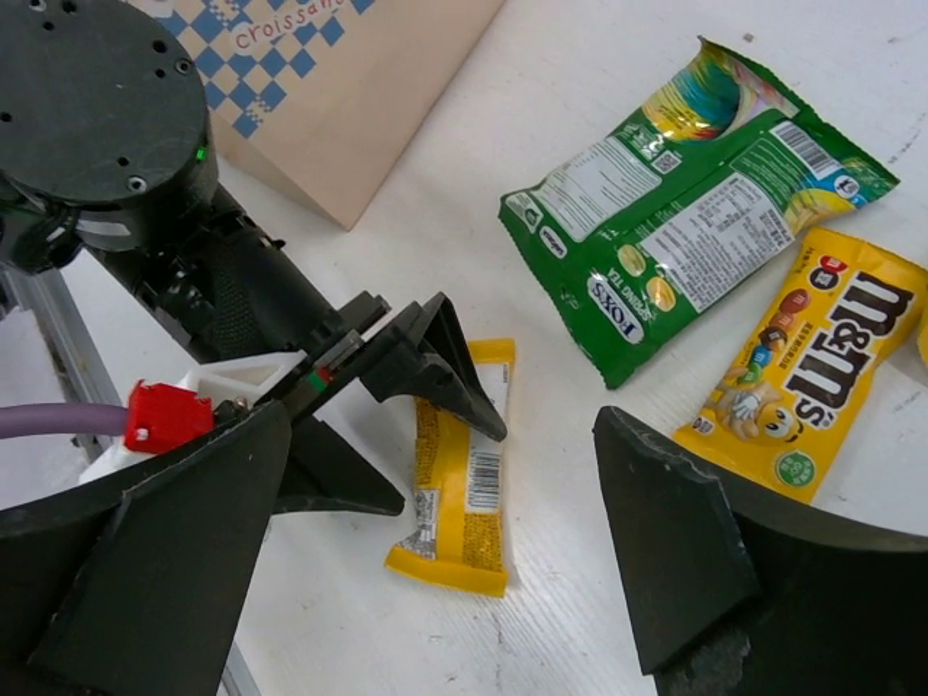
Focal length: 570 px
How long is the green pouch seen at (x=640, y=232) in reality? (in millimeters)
approx. 165 mm

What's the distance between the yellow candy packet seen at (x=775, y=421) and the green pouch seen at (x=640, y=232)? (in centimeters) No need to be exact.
approx. 12 cm

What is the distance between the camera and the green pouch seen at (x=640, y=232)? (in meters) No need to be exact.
approx. 0.30 m

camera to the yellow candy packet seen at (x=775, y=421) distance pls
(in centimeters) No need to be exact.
approx. 27 cm

